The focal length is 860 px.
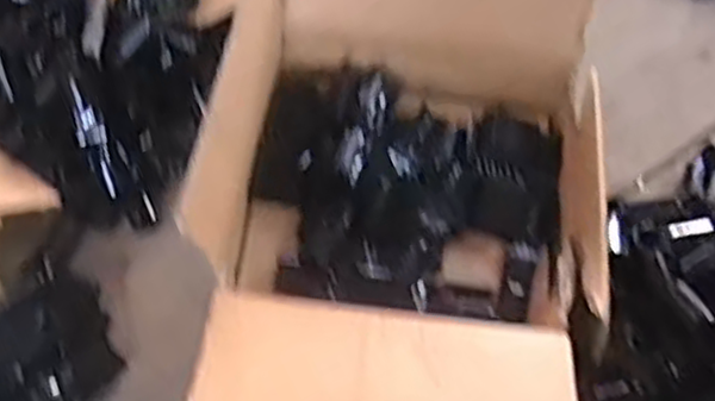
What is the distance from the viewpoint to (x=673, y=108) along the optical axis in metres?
1.046

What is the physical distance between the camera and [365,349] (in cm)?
69.0

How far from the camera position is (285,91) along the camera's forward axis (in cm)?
90.4

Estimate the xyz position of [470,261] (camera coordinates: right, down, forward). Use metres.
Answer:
(0.109, 0.058, 0.849)

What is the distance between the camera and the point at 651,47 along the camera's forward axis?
106.5 cm

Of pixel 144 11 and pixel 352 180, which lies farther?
pixel 144 11

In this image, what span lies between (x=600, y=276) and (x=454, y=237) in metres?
0.149

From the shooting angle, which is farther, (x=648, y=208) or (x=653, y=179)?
(x=653, y=179)

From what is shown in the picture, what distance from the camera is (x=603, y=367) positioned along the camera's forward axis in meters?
0.804

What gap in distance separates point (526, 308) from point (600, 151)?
0.166 meters

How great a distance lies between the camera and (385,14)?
88.8 cm

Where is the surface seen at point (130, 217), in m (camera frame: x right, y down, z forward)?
(-0.239, 0.017, 0.897)

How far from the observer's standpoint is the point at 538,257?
0.850m

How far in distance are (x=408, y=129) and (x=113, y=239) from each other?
324 mm

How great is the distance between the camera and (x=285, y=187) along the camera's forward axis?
86.2 centimetres

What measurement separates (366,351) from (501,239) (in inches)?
9.05

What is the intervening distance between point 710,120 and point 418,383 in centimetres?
58.0

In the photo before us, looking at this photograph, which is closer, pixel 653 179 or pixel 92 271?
pixel 92 271

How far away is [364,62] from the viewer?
35.91 inches

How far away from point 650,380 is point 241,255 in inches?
15.22

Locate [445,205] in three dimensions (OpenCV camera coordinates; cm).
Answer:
(8.5, 0.4, 84.8)
